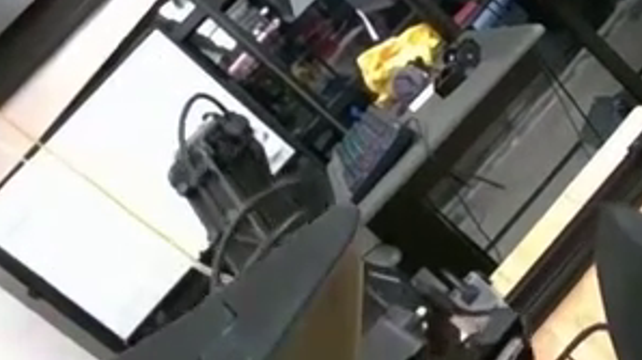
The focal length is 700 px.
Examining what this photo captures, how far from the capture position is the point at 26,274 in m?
3.575

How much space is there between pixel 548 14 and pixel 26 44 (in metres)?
2.441

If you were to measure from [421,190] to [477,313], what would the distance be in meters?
0.328

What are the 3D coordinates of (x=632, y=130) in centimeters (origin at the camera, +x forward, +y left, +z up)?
(88.3, -41.6, 6.4)

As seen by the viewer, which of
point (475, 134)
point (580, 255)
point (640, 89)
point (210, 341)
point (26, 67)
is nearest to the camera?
point (210, 341)

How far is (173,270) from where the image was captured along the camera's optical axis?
11.713 feet

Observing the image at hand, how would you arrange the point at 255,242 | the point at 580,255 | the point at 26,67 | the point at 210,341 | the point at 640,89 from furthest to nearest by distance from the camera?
the point at 26,67, the point at 640,89, the point at 580,255, the point at 255,242, the point at 210,341

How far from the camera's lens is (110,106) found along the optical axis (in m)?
3.500

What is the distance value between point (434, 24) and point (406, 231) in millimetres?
596

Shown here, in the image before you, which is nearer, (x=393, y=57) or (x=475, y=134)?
(x=475, y=134)

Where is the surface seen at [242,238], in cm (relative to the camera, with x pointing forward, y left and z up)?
(60.8, 6.2, -4.7)

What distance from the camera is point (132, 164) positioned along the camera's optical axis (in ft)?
11.541

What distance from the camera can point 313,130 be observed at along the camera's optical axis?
357.4cm

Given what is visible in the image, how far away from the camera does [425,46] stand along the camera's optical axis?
155.7cm

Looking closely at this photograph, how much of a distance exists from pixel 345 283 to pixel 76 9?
3.692 m

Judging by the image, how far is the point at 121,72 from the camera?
348.7cm

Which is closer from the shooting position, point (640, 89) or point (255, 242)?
point (255, 242)

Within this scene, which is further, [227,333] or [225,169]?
[225,169]

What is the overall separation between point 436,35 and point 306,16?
1989 mm

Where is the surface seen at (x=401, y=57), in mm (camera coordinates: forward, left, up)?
(1529, -182, 272)

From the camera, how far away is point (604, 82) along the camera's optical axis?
3.161 meters

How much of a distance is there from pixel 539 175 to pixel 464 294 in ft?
7.912

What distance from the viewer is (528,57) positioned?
1097 millimetres
